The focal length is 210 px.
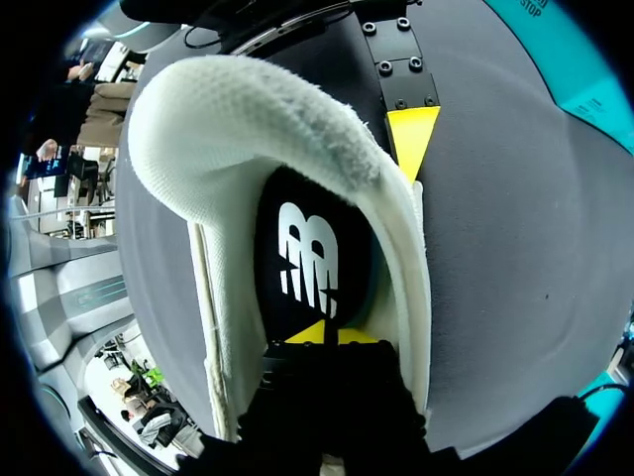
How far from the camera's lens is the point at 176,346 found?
0.693 ft

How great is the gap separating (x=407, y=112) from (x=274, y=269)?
0.102 metres

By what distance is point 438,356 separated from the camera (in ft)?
0.402

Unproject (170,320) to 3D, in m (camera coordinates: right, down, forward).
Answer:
(-0.216, 0.103, 0.202)

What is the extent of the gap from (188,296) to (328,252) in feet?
0.569

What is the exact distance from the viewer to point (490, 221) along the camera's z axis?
4.02 inches

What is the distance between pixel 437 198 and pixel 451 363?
0.121 meters

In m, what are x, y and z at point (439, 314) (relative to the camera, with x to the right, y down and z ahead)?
(0.070, 0.047, 0.119)

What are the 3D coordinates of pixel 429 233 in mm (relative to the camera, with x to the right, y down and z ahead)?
(57, -6, 114)

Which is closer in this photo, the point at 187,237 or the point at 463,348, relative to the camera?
the point at 463,348

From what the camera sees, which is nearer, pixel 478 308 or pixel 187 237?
pixel 478 308

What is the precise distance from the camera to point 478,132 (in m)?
0.095

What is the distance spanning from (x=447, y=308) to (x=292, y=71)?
0.668 ft

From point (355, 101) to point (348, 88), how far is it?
0.040 feet

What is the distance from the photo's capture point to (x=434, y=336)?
122mm

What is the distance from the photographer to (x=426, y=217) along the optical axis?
113 millimetres

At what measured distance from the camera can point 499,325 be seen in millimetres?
108

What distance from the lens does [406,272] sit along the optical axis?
55 mm

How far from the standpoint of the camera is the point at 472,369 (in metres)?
0.116

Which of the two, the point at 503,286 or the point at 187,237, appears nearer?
the point at 503,286

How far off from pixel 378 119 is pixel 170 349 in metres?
0.389
